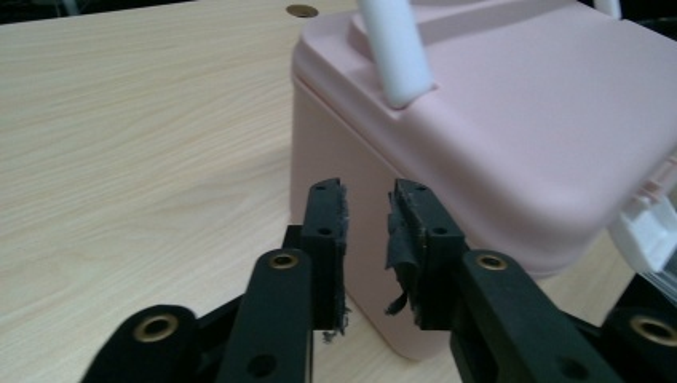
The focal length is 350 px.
<question>For this image, determine the depth of the box wall seen at (344, 160).
A. 46.9 centimetres
B. 28.3 centimetres
C. 10.4 centimetres
D. 17.1 centimetres</question>
<answer>D. 17.1 centimetres</answer>
<question>How far does pixel (110, 71) sit from the box wall seen at (344, 160)?
A. 22.8 centimetres
B. 32.8 centimetres</question>
<answer>B. 32.8 centimetres</answer>
<question>Pixel (428, 340) or pixel (526, 134), which one's closer?
A. pixel (526, 134)
B. pixel (428, 340)</question>
<answer>A. pixel (526, 134)</answer>
